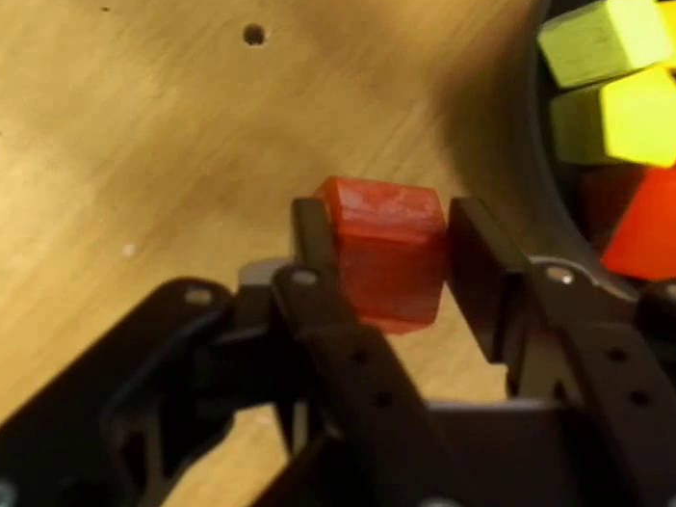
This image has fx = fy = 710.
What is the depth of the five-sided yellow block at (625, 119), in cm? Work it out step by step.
Physical size ≈ 3.1 cm
Opposite edges: (625, 77), (625, 161)
Size in the image = 161 - 77 = 84 px
Distance from the camera = focal length * physical size / size in the image = 710 * 3.1 / 84 = 26.2 cm
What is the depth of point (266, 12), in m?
0.293
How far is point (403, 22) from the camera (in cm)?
30.0
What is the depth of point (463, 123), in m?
0.302
